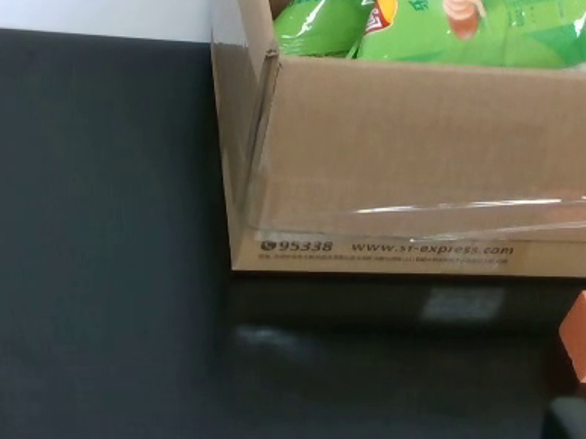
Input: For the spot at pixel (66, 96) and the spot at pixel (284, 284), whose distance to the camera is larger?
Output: spot at pixel (66, 96)
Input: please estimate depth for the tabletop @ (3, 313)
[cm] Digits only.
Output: 47.1
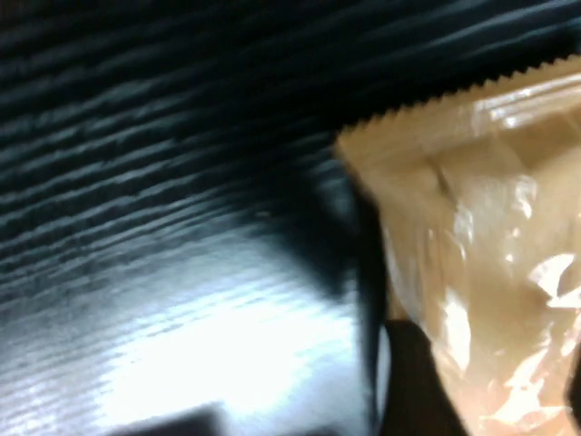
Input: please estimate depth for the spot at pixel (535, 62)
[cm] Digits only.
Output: 12.7
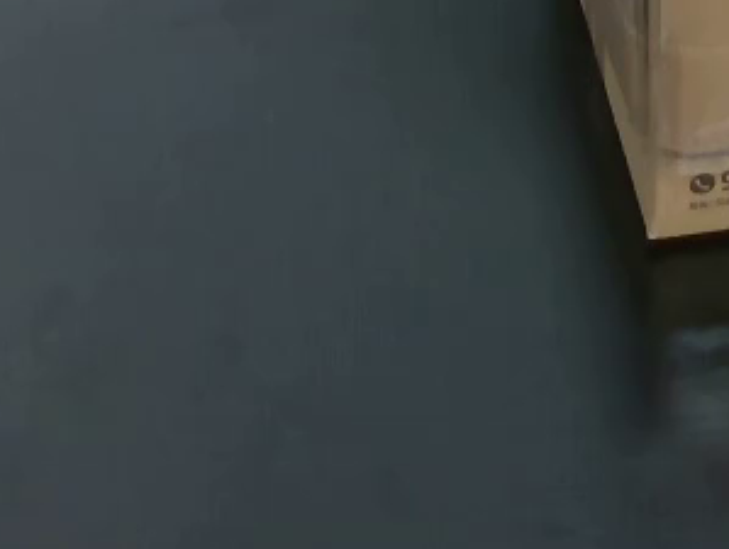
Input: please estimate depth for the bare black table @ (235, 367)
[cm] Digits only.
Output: 47.0
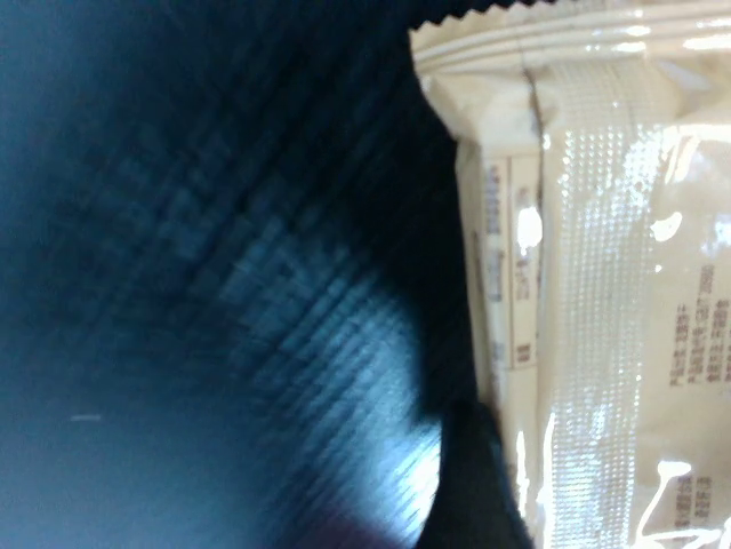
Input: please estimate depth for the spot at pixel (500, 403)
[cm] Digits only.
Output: 13.5
